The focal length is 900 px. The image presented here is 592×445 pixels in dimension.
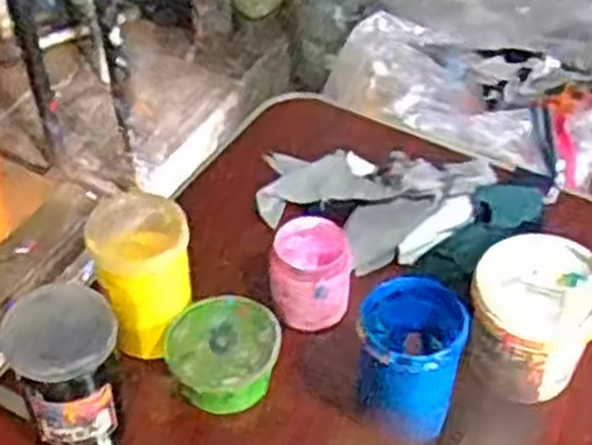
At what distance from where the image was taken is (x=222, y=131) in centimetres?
211.1

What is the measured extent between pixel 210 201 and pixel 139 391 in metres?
0.263

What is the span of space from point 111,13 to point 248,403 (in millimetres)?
949

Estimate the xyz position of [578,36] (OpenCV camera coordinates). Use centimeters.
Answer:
(53.3, -34.8, 171.1)

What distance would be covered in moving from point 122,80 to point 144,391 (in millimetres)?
882

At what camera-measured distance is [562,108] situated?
157.8 centimetres

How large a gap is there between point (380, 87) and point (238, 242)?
2.387 feet

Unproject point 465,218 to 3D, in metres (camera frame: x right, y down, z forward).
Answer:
(0.200, -0.004, 1.064)

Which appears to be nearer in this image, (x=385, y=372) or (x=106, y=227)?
(x=385, y=372)

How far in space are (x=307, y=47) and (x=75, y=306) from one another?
153.8 cm

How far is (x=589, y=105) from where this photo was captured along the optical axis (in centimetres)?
159.0

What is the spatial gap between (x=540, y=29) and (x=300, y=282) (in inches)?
40.53

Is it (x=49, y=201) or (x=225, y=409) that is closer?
(x=225, y=409)

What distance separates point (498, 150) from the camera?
164.1cm

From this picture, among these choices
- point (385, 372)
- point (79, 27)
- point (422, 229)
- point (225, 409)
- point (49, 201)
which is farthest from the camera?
point (79, 27)

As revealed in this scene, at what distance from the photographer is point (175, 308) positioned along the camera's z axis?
915 millimetres

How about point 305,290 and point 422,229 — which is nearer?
point 305,290

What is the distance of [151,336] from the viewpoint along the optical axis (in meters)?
0.935

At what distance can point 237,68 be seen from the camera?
2218 millimetres

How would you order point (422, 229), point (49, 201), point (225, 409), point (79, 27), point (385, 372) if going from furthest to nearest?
point (79, 27), point (49, 201), point (422, 229), point (225, 409), point (385, 372)

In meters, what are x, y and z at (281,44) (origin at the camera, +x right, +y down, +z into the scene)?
(-0.033, -0.427, 2.209)

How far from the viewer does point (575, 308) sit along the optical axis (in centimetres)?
83.9

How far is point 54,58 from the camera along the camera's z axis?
7.082ft
